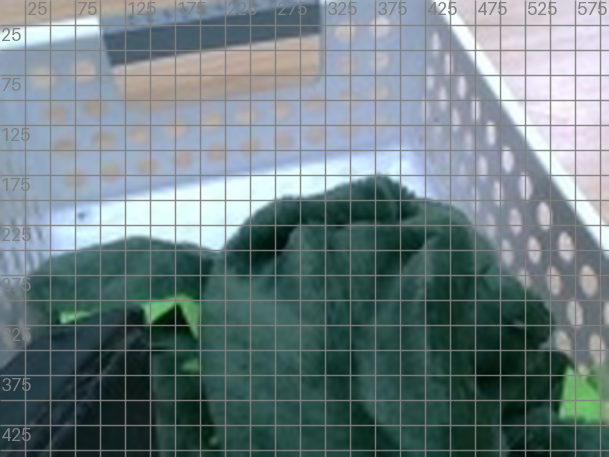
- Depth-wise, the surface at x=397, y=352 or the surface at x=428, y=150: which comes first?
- the surface at x=397, y=352
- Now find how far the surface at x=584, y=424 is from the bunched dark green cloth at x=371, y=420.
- 80 mm
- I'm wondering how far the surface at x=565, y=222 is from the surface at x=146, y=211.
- 173 mm
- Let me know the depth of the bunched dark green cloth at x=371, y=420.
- 168 mm
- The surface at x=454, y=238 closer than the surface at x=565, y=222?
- yep
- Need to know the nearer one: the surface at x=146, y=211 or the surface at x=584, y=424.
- the surface at x=584, y=424
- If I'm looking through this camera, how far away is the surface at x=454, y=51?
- 305 mm
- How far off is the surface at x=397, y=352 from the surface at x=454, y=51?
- 161 mm
